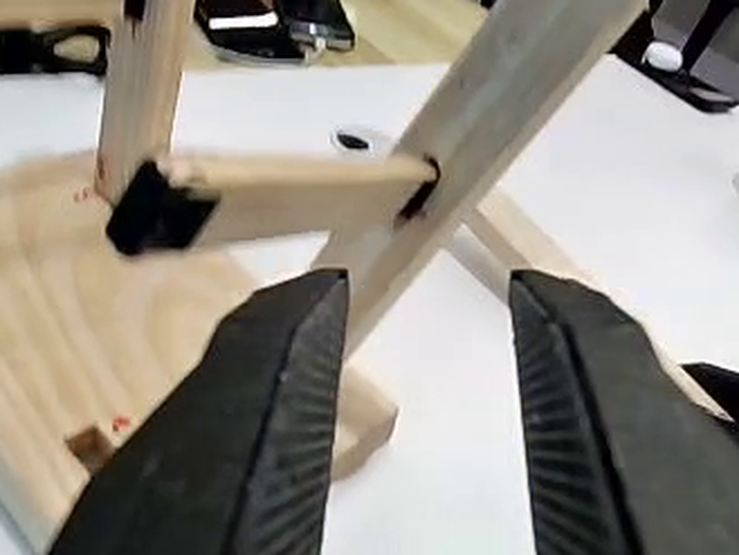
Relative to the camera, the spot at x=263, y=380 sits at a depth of 2.7 inches.
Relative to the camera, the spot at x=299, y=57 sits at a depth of 25.8 inches.
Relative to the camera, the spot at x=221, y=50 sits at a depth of 24.8 inches.
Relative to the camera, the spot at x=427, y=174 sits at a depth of 7.6 inches.
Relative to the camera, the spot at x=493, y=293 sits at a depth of 17.6 inches.
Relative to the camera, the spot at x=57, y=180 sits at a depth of 14.9 inches.
